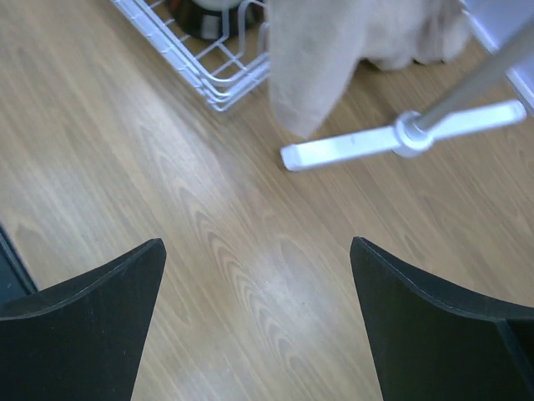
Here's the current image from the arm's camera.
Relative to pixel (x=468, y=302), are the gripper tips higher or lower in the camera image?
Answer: higher
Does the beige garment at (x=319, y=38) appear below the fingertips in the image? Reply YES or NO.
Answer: NO
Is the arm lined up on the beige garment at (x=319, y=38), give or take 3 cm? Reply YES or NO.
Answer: NO
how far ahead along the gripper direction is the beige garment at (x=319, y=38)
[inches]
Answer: 5.7 in
